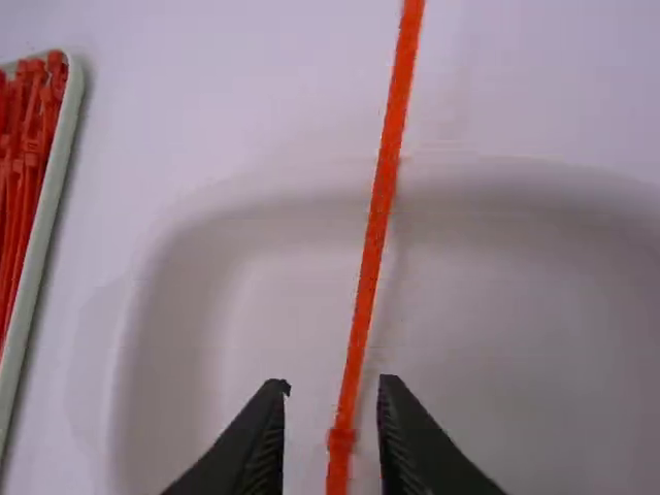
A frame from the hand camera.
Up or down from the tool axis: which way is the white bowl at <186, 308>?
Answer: down
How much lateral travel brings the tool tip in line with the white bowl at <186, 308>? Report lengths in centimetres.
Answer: left: 6.4
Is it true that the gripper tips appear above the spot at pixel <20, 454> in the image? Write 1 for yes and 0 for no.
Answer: 1
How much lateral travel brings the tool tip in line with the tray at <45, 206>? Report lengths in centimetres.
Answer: left: 17.8
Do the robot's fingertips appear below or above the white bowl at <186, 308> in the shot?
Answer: below
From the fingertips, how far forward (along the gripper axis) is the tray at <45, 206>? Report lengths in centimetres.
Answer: 16.4
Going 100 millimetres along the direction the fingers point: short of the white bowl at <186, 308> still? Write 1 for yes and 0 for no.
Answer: 0
